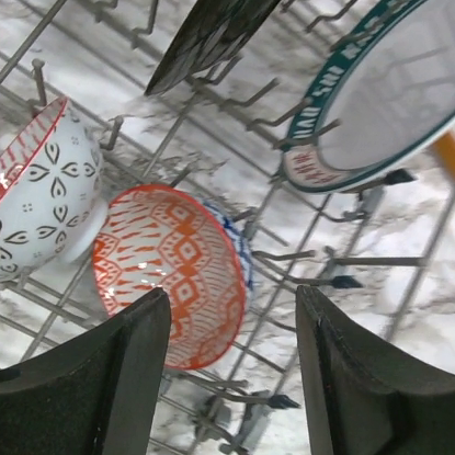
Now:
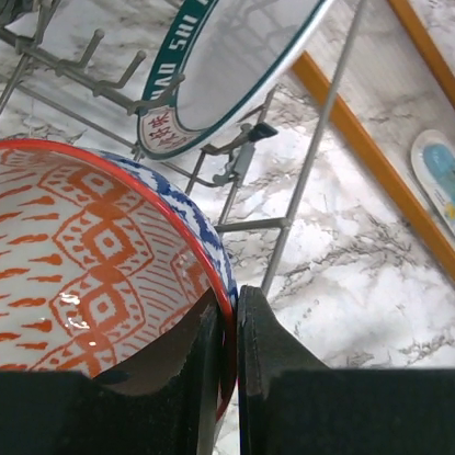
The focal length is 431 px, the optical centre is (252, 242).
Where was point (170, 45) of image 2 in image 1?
[314, 92]
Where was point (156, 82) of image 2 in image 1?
[298, 123]
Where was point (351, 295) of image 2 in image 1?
[450, 346]
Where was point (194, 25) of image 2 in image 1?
[339, 76]
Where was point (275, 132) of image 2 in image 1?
[413, 178]
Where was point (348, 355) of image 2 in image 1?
hidden
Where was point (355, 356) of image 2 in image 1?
hidden
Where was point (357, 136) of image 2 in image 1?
out of view
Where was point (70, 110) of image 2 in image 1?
[219, 140]
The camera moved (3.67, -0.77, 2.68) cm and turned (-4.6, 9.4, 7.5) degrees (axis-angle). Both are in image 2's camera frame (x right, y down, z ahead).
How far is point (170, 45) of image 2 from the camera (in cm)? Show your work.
Same point in image 1: (314, 92)
Lens distortion: small
With the camera's turn undone = (314, 92) rotated by (4.6, -9.4, -7.5) degrees = (221, 51)
Shift in x = 221 - 170 = 51 px
Pixels from centre = 221 - 252 = -31 px
Depth = (focal length * move right - pixels from centre * move ahead) / shift = (431 * 3.67 - (-31) * 2.68) / 51 = (1581.77 - (-83.08)) / 51 = 1664.85 / 51 = 32.6 cm
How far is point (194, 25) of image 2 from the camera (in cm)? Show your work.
Same point in image 1: (339, 76)
Lens distortion: small
With the camera's turn undone = (339, 76) rotated by (4.6, -9.4, -7.5) degrees = (244, 32)
Shift in x = 244 - 194 = 50 px
Pixels from centre = 244 - 252 = -8 px
Depth = (focal length * move right - pixels from centre * move ahead) / shift = (431 * 3.67 - (-8) * 2.68) / 50 = (1581.77 - (-21.44)) / 50 = 1603.21 / 50 = 32.1 cm
